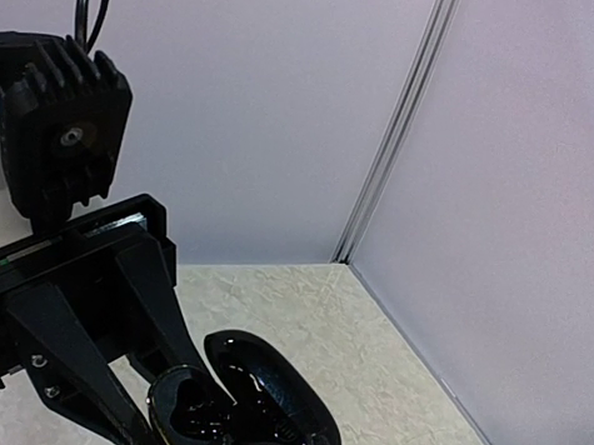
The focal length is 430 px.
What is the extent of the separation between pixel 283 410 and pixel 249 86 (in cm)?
62.6

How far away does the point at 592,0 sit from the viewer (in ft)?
1.548

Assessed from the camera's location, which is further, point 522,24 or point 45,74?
point 522,24

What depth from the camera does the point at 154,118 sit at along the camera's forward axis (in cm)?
62.3

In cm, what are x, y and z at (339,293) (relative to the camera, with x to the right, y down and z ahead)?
(8.4, 13.7, 82.4)

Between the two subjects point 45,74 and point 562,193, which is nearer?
point 45,74

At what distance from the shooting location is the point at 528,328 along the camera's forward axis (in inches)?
22.69

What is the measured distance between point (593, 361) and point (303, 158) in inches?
23.55

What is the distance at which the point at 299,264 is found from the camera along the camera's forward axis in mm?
945

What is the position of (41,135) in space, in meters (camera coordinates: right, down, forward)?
(-0.066, -0.023, 0.096)

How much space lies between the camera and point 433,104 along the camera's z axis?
2.502ft

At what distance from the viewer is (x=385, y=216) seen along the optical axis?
87.1 cm

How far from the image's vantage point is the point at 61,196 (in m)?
0.117

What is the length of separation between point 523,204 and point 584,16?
0.308 meters

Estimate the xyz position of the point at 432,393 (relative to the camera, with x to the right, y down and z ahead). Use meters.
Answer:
(0.230, 0.282, 0.653)

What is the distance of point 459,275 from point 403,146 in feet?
0.932

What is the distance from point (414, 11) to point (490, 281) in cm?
49.8

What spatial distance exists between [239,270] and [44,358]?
25.68 inches

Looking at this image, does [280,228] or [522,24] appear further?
[280,228]

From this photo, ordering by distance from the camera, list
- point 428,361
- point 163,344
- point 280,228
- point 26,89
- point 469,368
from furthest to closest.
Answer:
1. point 280,228
2. point 428,361
3. point 469,368
4. point 163,344
5. point 26,89

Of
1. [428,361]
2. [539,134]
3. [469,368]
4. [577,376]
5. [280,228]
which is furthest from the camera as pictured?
[280,228]

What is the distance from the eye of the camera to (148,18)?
534 mm

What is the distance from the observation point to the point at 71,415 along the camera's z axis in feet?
0.453
